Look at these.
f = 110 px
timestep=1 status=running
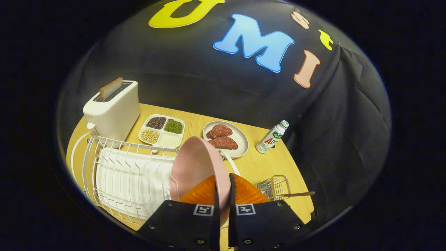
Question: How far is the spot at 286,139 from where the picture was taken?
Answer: 90.6 cm

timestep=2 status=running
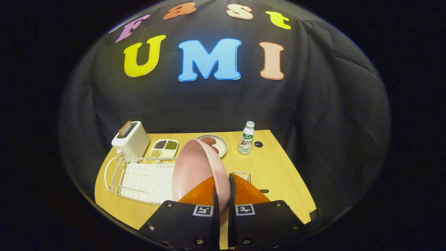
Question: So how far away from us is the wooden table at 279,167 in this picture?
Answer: 49.0 cm

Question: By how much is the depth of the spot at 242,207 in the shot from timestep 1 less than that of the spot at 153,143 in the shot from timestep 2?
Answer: 54.0 cm

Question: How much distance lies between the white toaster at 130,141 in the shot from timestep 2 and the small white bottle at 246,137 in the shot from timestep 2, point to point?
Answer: 55.7 cm

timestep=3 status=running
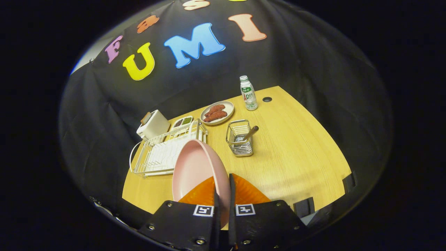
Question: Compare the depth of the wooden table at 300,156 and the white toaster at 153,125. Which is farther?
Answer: The white toaster

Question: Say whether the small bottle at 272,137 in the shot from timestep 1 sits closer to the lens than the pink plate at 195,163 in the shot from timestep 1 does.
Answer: Nope

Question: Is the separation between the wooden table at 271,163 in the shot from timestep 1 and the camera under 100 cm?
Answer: Yep

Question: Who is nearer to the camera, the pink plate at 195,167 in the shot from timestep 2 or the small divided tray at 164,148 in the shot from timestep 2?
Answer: The pink plate

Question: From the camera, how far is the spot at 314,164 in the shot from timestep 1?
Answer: 61.5 cm

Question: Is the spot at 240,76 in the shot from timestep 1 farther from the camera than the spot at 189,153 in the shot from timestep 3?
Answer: Yep

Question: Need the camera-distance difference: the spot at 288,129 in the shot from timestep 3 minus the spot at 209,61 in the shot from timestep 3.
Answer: -17.8 cm

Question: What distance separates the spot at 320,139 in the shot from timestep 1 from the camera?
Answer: 61.7 cm

